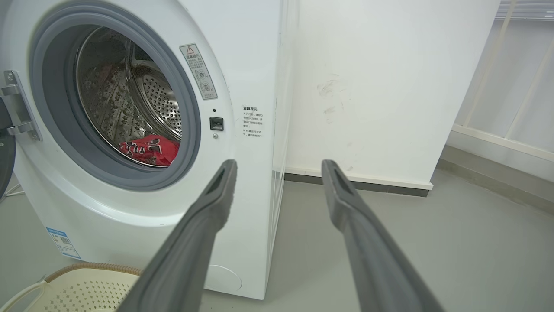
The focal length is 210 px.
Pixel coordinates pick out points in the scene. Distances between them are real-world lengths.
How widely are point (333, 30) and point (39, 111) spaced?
86.3 cm

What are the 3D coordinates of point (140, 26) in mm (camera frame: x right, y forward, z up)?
(-197, 304, 185)

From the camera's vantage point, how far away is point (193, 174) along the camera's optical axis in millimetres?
413

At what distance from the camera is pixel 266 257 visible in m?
0.46

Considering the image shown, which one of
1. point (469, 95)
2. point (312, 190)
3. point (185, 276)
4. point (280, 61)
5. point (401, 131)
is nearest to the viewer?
point (185, 276)

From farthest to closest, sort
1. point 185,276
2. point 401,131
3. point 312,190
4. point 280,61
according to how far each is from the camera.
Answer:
point 312,190, point 401,131, point 280,61, point 185,276

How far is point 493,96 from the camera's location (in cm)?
115.3

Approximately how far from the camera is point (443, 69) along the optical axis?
2.547 feet

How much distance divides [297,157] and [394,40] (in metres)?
0.60

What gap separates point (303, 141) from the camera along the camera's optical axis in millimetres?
985

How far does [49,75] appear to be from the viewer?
0.38 metres

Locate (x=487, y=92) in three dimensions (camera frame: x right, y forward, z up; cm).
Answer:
(120.9, 116.4, 34.6)

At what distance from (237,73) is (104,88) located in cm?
51.1

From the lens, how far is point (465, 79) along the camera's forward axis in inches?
30.74

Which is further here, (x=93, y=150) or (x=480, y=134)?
(x=480, y=134)

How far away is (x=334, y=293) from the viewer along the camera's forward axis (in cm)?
58.9

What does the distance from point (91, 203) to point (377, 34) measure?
3.295ft

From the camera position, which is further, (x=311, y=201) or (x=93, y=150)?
(x=311, y=201)

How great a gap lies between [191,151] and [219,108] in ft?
0.33

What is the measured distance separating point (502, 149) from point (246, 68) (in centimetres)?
167.7

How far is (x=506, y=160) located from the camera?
3.995 ft

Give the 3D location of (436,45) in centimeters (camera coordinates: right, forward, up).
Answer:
(58.1, 74.7, 38.9)

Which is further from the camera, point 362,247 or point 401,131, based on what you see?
point 401,131
